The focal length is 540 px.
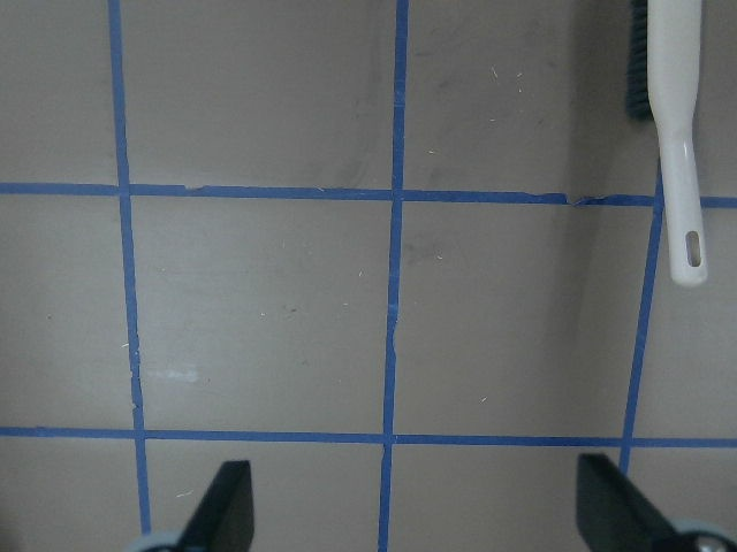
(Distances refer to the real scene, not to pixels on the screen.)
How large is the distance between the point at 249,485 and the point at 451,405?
399 mm

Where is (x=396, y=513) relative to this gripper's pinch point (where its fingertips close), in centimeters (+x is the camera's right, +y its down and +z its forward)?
(1.5, 18.2, 38.4)

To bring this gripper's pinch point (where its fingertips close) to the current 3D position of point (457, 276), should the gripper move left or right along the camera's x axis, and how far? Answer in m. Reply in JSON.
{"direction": "right", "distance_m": 0.069}

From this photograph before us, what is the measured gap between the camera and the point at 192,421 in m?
0.523

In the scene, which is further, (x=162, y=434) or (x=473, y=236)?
(x=162, y=434)

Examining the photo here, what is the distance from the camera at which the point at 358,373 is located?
0.513m

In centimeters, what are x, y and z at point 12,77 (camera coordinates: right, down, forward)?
(-30.8, -17.3, 45.6)

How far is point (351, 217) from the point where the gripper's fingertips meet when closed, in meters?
0.342

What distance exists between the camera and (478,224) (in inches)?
19.03

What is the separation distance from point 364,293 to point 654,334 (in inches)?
10.92

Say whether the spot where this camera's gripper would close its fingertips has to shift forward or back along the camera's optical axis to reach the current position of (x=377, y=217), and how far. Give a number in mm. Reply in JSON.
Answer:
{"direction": "forward", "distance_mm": 322}

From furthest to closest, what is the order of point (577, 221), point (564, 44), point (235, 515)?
1. point (577, 221)
2. point (564, 44)
3. point (235, 515)

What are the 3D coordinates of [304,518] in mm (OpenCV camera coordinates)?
(-67, 245, 546)

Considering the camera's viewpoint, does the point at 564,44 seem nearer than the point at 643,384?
Yes

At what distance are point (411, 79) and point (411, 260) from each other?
15.7 cm

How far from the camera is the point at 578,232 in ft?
1.591

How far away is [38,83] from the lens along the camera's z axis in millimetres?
457

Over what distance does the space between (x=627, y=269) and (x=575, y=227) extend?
0.211 ft

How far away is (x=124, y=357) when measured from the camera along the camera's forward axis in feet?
1.670

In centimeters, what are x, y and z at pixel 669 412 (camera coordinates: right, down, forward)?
(29.3, 13.2, 52.2)

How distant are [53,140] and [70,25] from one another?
0.098 metres

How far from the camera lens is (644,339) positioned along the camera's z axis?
506 millimetres

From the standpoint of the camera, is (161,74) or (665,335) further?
(665,335)

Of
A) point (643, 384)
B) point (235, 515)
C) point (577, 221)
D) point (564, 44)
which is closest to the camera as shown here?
point (235, 515)

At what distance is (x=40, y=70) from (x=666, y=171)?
0.523 metres

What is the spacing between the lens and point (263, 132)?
18.37 inches

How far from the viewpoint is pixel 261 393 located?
1.697 feet
